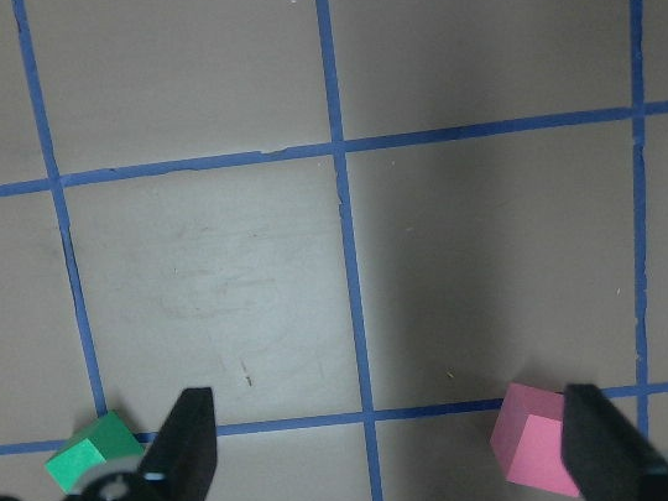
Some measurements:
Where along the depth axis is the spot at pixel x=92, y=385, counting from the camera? Looks like 0.519 meters.
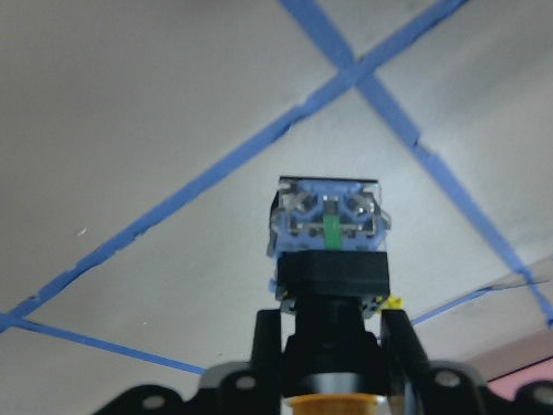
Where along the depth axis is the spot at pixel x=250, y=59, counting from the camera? Looks like 0.193 meters.
